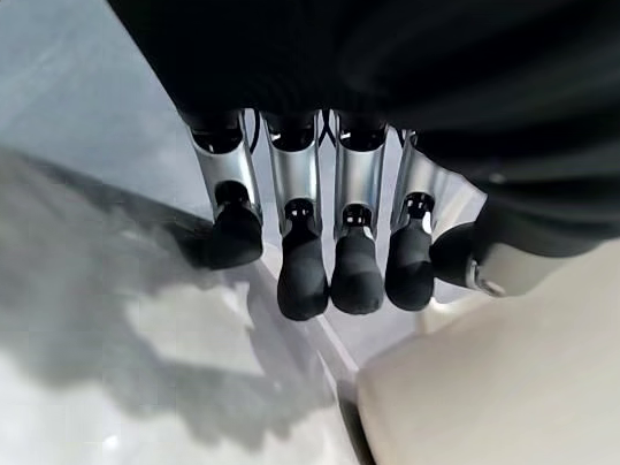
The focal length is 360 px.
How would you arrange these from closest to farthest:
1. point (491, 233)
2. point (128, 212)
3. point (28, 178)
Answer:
point (491, 233) → point (28, 178) → point (128, 212)

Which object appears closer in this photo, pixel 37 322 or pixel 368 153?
pixel 37 322

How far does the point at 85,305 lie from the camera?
75 millimetres

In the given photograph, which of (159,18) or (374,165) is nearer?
(159,18)

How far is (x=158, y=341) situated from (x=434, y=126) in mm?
75

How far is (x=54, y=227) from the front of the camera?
0.293 ft

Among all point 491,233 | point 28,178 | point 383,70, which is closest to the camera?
point 383,70

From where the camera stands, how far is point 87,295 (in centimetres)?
7.9

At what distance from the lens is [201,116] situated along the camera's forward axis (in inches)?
4.04

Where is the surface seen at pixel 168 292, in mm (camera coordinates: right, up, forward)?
(-40, -17, 103)

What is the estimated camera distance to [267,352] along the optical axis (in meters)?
0.13

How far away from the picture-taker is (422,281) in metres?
0.11

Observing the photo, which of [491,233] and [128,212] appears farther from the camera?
[128,212]

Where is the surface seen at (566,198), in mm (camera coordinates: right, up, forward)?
(45, 6, 62)

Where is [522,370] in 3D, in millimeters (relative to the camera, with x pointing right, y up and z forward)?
(109, -71, 175)

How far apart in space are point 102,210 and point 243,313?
5.5 cm

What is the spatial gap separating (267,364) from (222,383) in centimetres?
3.0

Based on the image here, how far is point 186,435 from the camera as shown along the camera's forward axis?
0.233 ft

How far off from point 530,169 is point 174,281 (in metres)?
0.10

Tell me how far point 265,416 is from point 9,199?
0.279ft

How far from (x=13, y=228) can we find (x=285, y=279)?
0.227 feet

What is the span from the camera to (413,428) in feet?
0.56

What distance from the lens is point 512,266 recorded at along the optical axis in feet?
0.29
